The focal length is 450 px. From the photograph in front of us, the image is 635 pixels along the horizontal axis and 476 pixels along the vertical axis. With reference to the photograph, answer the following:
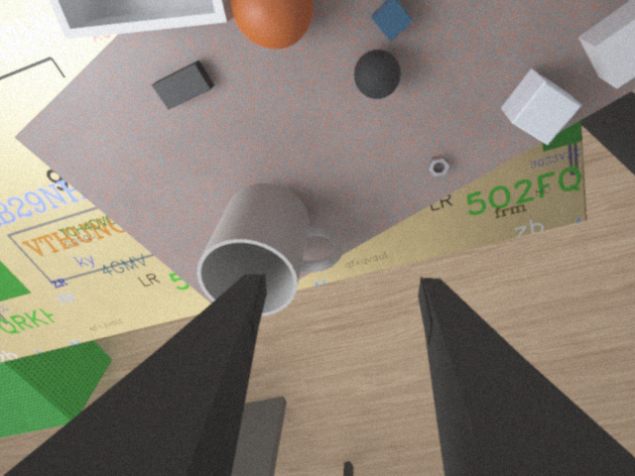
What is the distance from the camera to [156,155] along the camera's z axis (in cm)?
42.8

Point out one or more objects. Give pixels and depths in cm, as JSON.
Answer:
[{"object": "block", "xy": [392, 18], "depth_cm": 32.1}, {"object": "ball", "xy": [377, 73], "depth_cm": 33.0}, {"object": "nut", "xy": [441, 170], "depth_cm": 40.2}, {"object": "mug", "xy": [271, 229], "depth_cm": 37.6}]

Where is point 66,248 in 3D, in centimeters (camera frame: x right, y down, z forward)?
(-26.2, 1.1, 50.3)

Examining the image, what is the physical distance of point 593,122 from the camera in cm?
72.8

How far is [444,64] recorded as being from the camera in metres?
0.355

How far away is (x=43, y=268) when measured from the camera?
522mm

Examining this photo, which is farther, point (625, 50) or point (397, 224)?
point (397, 224)

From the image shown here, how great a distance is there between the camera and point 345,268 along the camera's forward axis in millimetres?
483

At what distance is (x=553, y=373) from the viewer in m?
1.748

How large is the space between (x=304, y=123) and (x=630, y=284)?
5.064 ft

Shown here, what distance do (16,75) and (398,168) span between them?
0.331 m

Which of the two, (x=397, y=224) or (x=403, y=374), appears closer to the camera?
(x=397, y=224)

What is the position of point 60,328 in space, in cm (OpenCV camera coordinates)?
(-30.9, 11.0, 57.7)

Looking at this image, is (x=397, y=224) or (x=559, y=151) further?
(x=397, y=224)

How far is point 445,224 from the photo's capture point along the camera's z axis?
43.9cm

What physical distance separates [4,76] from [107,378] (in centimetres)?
186.4

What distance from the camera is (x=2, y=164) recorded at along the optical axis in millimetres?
451

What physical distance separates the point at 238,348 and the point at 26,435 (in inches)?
108.94
